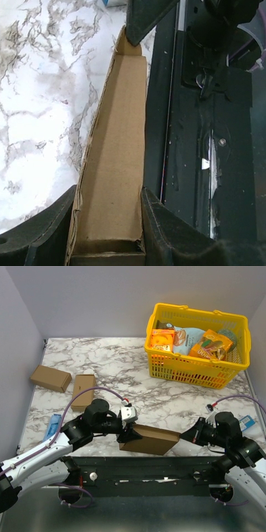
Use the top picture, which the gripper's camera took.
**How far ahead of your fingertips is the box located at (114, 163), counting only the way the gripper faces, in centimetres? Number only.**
1.0

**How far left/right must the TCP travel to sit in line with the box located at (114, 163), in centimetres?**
right by 0.2

